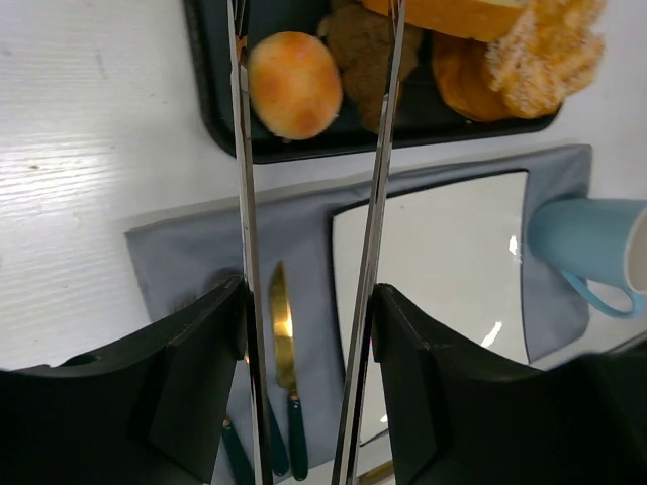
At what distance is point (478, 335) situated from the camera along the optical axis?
39.9cm

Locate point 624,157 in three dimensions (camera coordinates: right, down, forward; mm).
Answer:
(362, -107, 472)

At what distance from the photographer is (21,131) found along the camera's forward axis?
0.729ft

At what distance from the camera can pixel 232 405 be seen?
308 millimetres

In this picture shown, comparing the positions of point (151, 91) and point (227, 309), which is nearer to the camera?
point (227, 309)

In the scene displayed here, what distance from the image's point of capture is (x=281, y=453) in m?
0.332

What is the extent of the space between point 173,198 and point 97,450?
0.222m

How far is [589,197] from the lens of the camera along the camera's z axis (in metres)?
0.459

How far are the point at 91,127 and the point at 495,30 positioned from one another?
0.831 feet

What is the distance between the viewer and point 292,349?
0.321 m

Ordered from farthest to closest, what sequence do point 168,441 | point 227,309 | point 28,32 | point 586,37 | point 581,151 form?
point 581,151
point 586,37
point 28,32
point 227,309
point 168,441

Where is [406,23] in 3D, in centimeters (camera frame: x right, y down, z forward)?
(5.3, -14.2, 25.2)

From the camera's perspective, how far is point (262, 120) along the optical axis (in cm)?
26.1

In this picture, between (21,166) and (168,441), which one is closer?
(168,441)

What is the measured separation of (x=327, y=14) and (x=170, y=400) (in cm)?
26.0

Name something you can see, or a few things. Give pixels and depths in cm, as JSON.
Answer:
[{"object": "small round orange roll", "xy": [295, 83], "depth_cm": 24.9}]

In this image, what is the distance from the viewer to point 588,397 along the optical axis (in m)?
0.034

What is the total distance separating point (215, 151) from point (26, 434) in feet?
0.788
